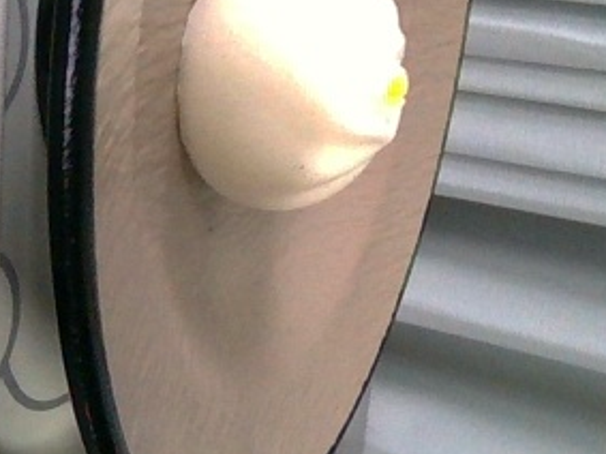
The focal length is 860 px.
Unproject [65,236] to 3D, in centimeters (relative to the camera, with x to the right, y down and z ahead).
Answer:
(-2.8, 0.1, 9.7)

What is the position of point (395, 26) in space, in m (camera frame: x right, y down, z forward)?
(0.018, -0.039, 0.166)

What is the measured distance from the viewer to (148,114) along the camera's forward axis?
0.490 feet

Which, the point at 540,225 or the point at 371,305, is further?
the point at 540,225

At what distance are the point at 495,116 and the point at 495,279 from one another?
9.6 cm

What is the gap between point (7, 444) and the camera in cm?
16.4

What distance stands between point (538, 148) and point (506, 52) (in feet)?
0.171

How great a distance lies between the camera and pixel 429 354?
539mm

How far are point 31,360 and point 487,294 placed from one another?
1.172 ft

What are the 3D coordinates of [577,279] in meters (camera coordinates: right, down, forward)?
(0.147, 0.027, 0.481)

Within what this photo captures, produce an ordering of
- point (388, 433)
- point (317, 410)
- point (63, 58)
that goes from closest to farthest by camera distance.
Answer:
1. point (63, 58)
2. point (317, 410)
3. point (388, 433)

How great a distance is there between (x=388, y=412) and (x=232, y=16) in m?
0.427

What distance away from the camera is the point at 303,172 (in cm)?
16.2

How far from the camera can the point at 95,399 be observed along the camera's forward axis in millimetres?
108

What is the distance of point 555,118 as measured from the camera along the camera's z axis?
1.453ft

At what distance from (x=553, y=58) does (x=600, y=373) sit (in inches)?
6.82

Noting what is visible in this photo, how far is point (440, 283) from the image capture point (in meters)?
0.504

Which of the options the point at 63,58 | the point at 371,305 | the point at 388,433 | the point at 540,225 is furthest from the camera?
the point at 388,433

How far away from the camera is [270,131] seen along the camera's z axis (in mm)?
156

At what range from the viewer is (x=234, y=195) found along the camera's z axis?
17.3cm

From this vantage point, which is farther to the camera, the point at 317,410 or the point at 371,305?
the point at 371,305

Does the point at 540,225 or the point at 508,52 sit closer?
the point at 508,52
